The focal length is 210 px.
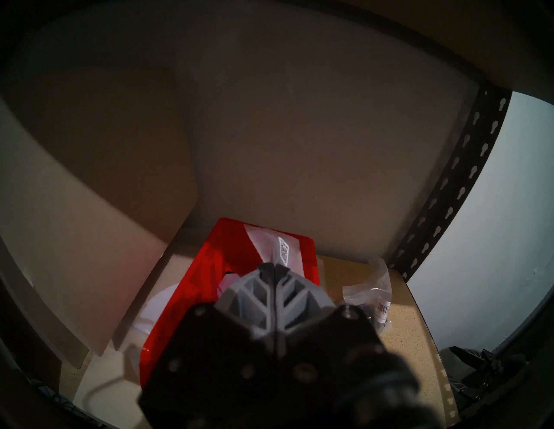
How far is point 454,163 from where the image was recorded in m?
0.292

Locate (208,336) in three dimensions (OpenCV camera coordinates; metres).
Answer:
(-0.022, 0.040, 0.065)

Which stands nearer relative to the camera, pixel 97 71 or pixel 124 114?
pixel 97 71

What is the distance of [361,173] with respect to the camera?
12.89 inches

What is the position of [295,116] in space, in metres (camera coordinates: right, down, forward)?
(0.029, -0.137, 0.289)

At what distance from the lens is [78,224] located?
0.377ft

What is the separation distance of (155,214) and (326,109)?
0.252m

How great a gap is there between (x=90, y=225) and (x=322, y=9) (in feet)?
1.057

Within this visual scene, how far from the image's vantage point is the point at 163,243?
0.213 meters

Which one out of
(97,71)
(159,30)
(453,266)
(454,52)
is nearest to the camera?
(97,71)

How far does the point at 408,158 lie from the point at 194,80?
0.336m

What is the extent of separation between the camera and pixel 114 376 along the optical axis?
133 mm

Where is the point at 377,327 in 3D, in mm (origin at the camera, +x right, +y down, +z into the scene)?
(129, 144, 246)

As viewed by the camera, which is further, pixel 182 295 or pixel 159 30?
pixel 159 30

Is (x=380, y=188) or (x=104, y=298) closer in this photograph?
(x=104, y=298)

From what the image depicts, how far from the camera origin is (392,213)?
1.183ft

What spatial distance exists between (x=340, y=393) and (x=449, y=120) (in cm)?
38.0

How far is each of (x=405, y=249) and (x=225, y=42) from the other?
44.8cm

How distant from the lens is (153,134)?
0.661ft

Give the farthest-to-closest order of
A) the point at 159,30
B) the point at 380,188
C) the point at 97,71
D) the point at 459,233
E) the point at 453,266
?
the point at 453,266
the point at 459,233
the point at 380,188
the point at 159,30
the point at 97,71

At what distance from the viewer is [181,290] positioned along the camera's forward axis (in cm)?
13.6

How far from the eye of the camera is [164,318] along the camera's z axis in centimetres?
11.6

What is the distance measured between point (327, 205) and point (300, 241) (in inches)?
6.28
